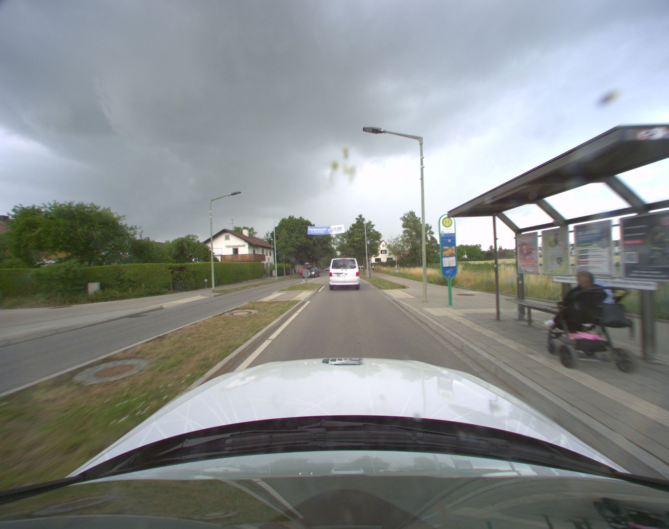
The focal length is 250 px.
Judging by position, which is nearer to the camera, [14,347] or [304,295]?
[14,347]

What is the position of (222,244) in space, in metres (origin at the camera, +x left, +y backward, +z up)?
(20.37, -43.79, 3.12)

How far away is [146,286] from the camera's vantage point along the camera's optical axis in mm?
15800

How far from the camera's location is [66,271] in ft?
44.0

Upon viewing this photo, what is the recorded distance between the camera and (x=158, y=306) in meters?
11.5

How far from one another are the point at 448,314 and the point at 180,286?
17443 mm

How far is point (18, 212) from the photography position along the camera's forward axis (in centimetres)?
1594

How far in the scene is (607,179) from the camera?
11.4 feet

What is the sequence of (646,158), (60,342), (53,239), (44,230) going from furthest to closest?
1. (44,230)
2. (53,239)
3. (60,342)
4. (646,158)

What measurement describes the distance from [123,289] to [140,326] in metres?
10.8

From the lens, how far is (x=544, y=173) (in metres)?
3.02

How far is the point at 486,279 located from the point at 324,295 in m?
8.41

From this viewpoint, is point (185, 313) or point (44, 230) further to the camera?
point (44, 230)

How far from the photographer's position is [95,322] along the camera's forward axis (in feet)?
26.2

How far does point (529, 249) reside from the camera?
17.8 ft

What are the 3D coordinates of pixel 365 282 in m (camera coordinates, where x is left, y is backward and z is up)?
(-2.25, -21.19, -1.65)

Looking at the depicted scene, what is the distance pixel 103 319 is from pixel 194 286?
10418mm

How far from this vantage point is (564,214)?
4574mm

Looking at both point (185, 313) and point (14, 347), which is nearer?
point (14, 347)

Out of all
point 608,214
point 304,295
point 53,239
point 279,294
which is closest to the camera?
point 608,214

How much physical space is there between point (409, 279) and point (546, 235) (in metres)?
20.5

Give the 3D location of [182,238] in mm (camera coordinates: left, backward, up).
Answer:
(17600, -28190, 2752)

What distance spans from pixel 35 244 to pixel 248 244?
29.0 m
